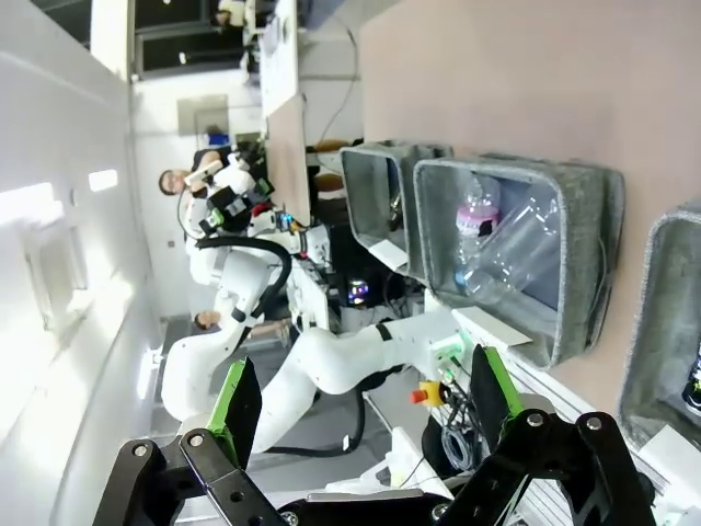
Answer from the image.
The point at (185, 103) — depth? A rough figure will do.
Around 5.0 m.
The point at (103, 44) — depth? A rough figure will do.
Around 4.0 m.
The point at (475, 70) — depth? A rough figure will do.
Around 0.5 m.
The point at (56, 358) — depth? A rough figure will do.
Around 2.1 m.
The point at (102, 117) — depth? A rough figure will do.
Around 3.6 m.
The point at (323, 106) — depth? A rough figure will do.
Around 2.7 m.
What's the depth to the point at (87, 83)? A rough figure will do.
Around 3.1 m.
